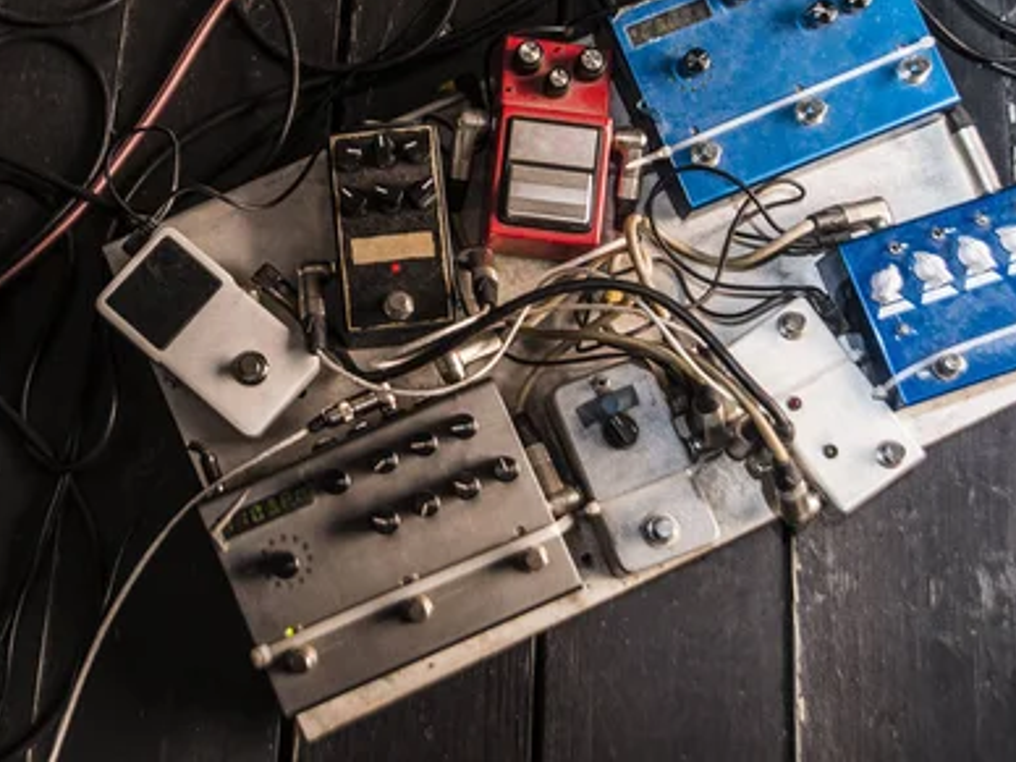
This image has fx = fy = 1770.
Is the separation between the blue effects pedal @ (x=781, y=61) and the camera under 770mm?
no
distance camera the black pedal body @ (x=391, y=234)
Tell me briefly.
Measured from the camera, the black pedal body @ (x=391, y=234) is 1035mm away.
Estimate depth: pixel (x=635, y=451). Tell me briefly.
In camera coordinates, pixel (x=635, y=451) has a depth of 1060mm.
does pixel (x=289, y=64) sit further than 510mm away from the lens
yes
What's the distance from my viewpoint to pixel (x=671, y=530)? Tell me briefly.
From the lens, pixel (x=671, y=530) is about 1047mm away.
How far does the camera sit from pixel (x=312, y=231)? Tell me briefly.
In this image, the depth of pixel (x=312, y=231) is roughly 1096mm.
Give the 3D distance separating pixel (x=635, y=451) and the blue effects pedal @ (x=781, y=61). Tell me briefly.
The Euclidean distance from pixel (x=635, y=451) to the blue effects pedal @ (x=781, y=61) measures 264mm.
